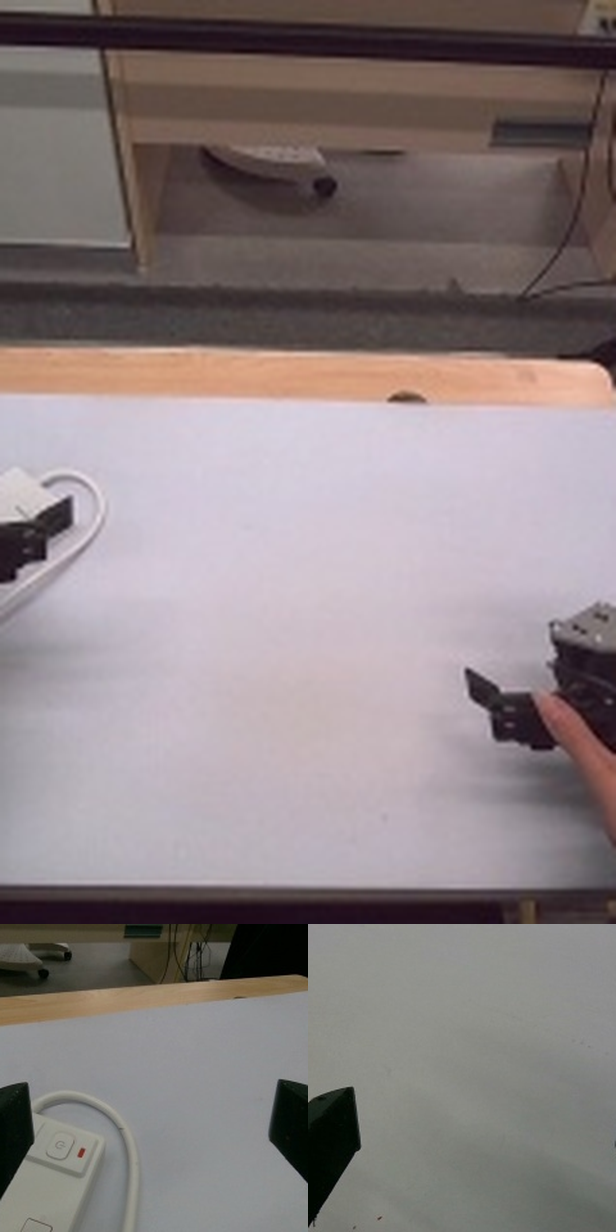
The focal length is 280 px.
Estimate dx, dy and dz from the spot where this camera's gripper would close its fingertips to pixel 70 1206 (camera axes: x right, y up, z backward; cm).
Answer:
(-4.1, -6.2, -3.1)

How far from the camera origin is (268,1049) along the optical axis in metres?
0.356

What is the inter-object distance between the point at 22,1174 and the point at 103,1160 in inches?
2.15

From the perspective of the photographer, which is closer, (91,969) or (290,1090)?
(290,1090)

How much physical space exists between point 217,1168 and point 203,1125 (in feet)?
0.126

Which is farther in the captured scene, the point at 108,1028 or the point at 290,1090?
the point at 108,1028

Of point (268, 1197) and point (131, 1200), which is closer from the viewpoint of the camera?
point (131, 1200)

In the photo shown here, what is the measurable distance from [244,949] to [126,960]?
907 mm

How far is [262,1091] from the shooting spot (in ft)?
0.962

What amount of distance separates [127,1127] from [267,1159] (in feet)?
0.376

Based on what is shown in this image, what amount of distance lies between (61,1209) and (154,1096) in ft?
0.437

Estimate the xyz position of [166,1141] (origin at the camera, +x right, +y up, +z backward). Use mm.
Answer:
(9, -50, -222)

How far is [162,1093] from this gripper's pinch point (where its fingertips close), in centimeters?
14.5

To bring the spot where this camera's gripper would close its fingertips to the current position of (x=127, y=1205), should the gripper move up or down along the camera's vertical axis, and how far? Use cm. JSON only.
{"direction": "down", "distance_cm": 6.9}

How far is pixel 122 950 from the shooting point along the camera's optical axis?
7.004 ft

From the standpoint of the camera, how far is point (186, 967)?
5.624 ft

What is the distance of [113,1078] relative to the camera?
0.848 ft

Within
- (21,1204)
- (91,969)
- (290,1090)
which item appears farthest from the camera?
(91,969)

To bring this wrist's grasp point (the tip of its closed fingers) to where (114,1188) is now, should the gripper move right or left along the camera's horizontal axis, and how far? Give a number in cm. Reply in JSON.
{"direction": "left", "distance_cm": 2.3}

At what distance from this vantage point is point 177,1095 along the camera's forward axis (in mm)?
262

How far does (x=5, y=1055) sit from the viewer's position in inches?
9.75

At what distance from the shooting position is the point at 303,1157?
89 mm

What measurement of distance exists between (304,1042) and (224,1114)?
0.654 ft

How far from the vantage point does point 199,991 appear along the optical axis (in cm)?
48.3

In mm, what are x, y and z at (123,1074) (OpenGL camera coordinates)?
(-30, 3, -265)

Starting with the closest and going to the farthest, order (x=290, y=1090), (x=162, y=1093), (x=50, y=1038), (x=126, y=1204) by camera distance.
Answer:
(x=290, y=1090), (x=126, y=1204), (x=162, y=1093), (x=50, y=1038)

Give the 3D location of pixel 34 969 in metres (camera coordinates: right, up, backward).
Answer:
(-0.691, 0.625, -1.530)
